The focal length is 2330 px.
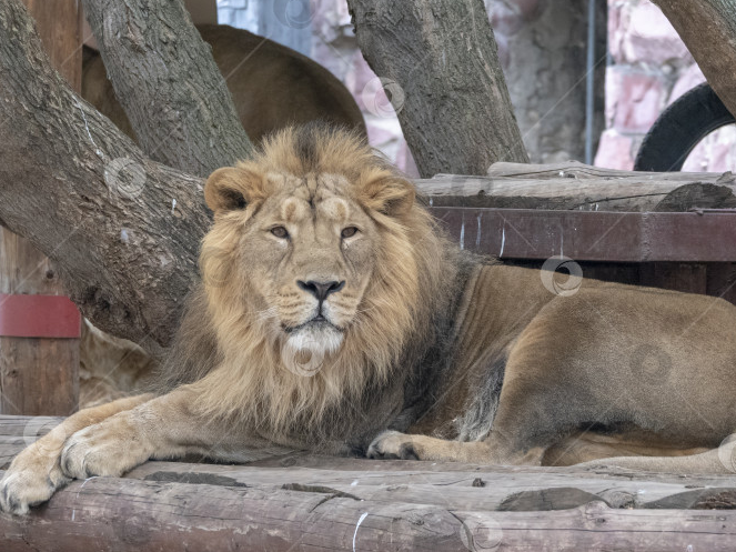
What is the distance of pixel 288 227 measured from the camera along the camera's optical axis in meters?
6.90

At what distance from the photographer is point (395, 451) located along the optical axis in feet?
22.1

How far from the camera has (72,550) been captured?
20.2 ft

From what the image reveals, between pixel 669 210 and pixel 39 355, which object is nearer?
pixel 669 210

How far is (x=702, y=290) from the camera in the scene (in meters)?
8.41

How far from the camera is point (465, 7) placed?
11226 millimetres

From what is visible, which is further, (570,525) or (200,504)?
(200,504)

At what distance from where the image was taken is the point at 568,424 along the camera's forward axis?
682 cm

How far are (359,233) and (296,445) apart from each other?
2.28 ft

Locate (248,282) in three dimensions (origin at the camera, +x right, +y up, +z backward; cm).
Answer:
(-36, -2, -695)

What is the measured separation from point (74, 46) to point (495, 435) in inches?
170

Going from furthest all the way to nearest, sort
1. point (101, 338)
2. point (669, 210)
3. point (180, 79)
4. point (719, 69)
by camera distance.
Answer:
point (101, 338), point (180, 79), point (669, 210), point (719, 69)

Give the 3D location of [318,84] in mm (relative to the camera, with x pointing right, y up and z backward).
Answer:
(-330, 1261, -15381)

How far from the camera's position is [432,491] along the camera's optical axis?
5.33 meters

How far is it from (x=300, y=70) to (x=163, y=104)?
5524 mm

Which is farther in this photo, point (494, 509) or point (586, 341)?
point (586, 341)

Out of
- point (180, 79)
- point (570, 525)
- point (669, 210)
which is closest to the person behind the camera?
point (570, 525)

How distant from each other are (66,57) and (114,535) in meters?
4.80

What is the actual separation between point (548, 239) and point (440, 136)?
308 cm

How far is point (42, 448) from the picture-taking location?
642 centimetres

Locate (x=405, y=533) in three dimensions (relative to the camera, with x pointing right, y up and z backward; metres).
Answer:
(0.07, -0.51, -4.61)

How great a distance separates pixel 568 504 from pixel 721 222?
3.35 metres

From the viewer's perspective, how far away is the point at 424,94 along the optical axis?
441 inches
